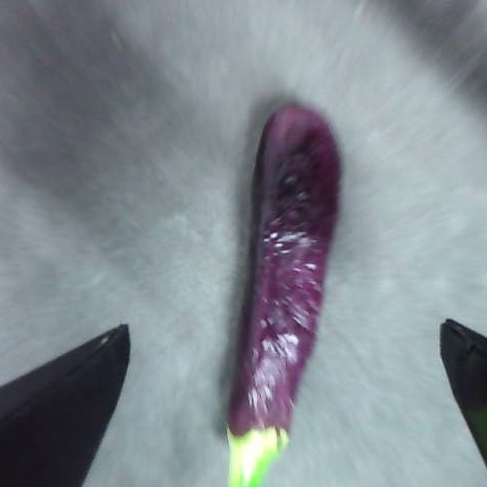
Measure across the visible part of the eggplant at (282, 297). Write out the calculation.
Physical size ≈ 3.3 cm
Opposite edges: (247, 294), (320, 302)
Size in pixels = √((320 - 247)² + (302 - 294)²) = 73 px
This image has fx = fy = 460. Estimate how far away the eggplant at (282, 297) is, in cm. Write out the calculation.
Depth = focal length × physical size / size in pixels = 460 × 3.3 / 73 = 20.8 cm
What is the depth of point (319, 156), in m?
0.206
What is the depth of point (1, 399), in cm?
8.9
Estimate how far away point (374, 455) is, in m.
0.232
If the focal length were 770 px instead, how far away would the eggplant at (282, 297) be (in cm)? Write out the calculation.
Depth = focal length × physical size / size in pixels = 770 × 3.3 / 73 = 34.8 cm
